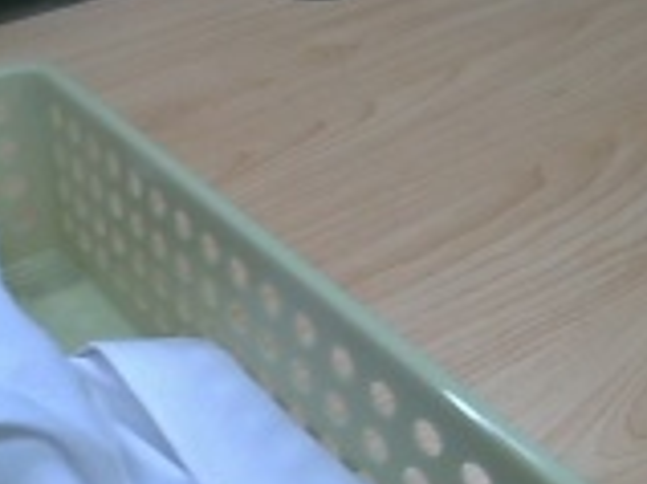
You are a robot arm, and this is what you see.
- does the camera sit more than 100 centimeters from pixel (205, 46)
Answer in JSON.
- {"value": false}
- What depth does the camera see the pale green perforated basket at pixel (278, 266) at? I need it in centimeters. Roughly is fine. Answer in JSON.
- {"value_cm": 23}
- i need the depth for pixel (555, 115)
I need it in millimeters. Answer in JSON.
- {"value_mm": 479}
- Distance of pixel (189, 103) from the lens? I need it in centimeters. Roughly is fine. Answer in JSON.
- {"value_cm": 48}
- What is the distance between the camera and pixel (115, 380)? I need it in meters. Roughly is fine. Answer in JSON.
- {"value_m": 0.25}
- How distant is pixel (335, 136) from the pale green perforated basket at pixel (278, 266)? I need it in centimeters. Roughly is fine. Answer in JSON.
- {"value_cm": 23}
